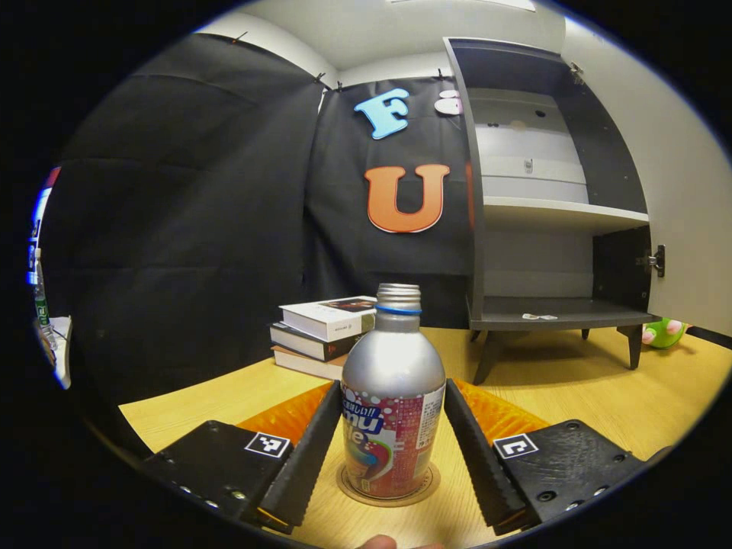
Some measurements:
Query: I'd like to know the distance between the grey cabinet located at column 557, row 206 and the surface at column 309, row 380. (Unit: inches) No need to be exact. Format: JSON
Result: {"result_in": 21}
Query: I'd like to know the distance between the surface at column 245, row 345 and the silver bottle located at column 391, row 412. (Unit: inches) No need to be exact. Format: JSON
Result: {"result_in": 32}
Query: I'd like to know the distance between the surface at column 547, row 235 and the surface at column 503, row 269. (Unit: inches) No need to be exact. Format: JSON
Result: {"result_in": 6}
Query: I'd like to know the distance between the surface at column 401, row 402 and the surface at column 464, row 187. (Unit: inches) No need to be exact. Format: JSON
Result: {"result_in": 31}
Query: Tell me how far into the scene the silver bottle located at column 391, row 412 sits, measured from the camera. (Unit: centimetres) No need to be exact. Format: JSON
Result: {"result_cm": 10}
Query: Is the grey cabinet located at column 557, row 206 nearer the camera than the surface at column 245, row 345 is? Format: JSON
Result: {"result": true}
